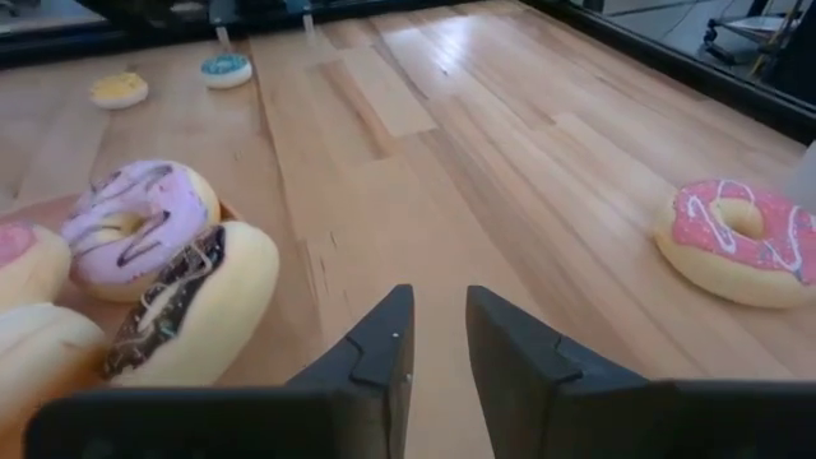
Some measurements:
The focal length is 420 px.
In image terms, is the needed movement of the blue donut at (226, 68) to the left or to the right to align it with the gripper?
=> right
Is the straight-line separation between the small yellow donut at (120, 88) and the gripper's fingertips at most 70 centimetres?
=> yep
